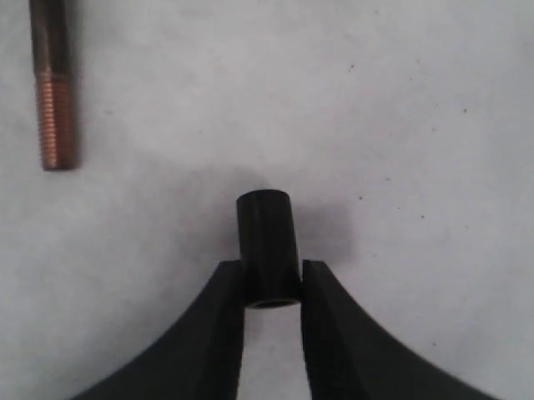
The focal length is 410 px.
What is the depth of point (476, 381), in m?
0.17
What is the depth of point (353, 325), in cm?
8.2
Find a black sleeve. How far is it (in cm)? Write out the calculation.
Pixel: (267, 242)
Endpoints: (239, 251), (296, 246)
Size in pixels = √((296 − 239)² + (251 − 246)²) = 57 px
Physical size ≈ 1.6 cm
Distance = focal length × physical size ÷ size in pixels = 410 × 1.6 ÷ 57 = 11.5 cm
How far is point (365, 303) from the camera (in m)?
0.16
